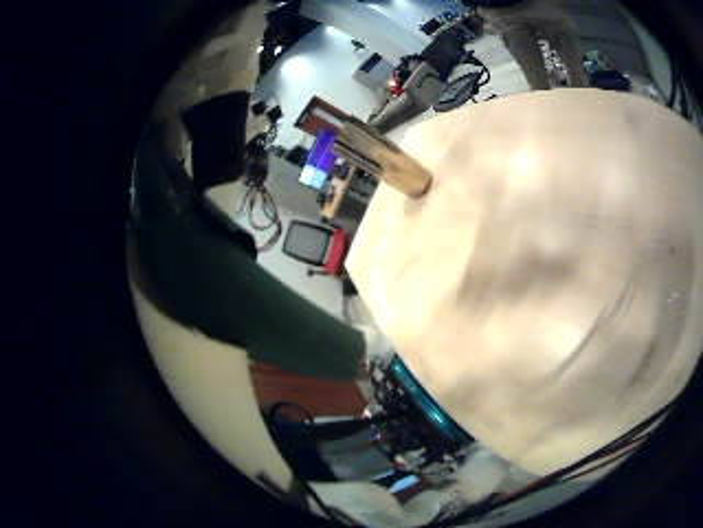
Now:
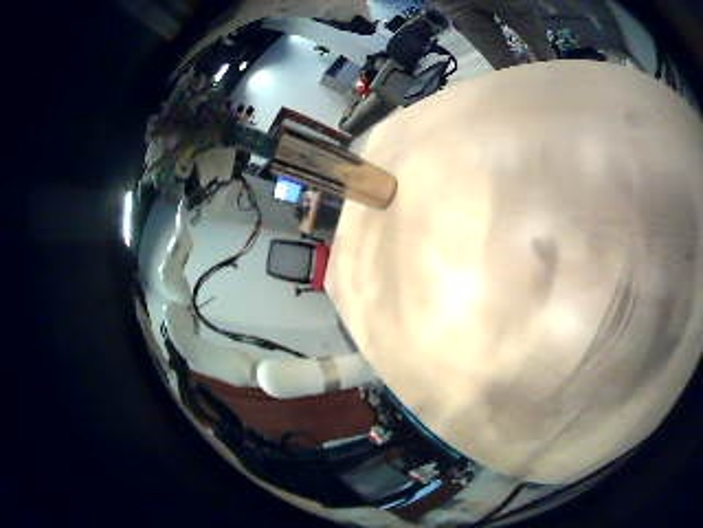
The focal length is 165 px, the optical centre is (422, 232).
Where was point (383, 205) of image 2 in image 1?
[416, 196]
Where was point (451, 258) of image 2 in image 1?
[480, 239]
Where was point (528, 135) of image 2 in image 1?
[548, 151]
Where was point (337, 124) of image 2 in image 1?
[366, 119]
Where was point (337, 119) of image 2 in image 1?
[366, 115]
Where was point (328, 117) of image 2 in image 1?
[358, 112]
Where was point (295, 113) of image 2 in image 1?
[327, 104]
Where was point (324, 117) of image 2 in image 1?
[353, 111]
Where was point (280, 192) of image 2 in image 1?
[305, 177]
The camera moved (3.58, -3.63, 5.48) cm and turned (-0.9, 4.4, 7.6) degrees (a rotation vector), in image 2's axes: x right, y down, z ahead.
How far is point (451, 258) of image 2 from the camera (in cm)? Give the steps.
In image 1: (480, 239)
Lens distortion: small
With the camera's turn undone = (480, 239) rotated by (0.9, -4.4, -7.6) degrees = (466, 230)
Shift in y = 230 − 258 = -28 px
Pixels from centre = 230 − 232 = -2 px
Depth = (focal length × move down − pixels from centre × move ahead) ÷ shift = (165 × (-3.63) − (-2) × 5.48) ÷ (-28) = (-598.95 − (-10.96)) ÷ (-28) = -587.99 ÷ (-28) = 21.0 cm
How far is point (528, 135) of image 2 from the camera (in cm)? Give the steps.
In image 1: (548, 151)
Lens distortion: too large to triangulate
Depth ≈ 16.3 cm
